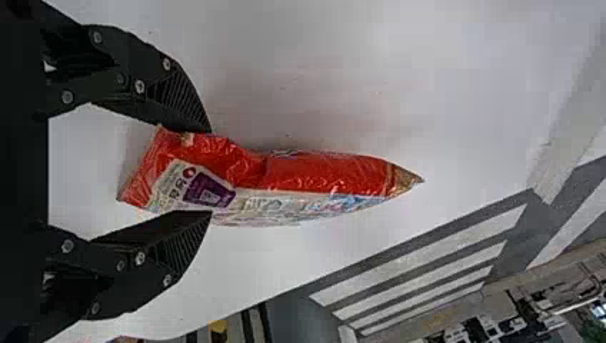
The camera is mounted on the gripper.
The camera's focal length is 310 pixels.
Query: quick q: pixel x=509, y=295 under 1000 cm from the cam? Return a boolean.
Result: True
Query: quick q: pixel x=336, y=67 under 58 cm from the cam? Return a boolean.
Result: True
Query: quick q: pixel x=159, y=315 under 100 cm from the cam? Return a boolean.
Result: True
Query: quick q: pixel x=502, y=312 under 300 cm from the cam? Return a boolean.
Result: False
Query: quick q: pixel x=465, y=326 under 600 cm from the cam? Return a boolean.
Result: False
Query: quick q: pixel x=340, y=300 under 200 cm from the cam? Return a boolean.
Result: False
